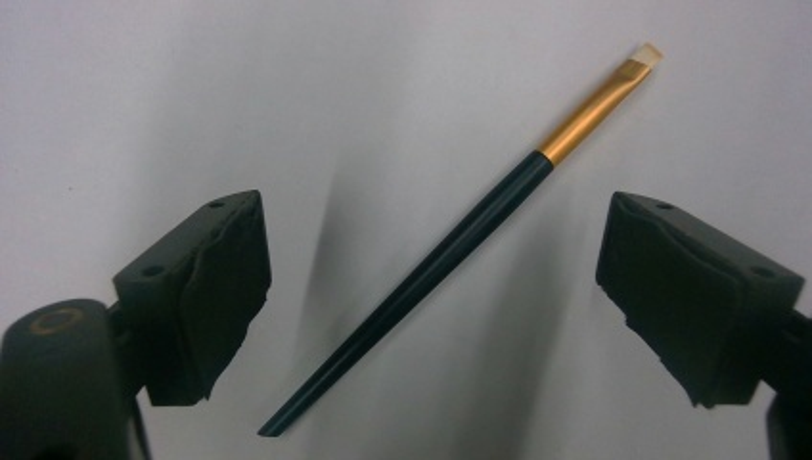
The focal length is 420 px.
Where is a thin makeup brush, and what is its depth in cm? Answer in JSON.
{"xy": [435, 269], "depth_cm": 11.7}
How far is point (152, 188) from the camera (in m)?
0.124
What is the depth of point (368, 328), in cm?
12.1
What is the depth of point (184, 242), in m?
0.074
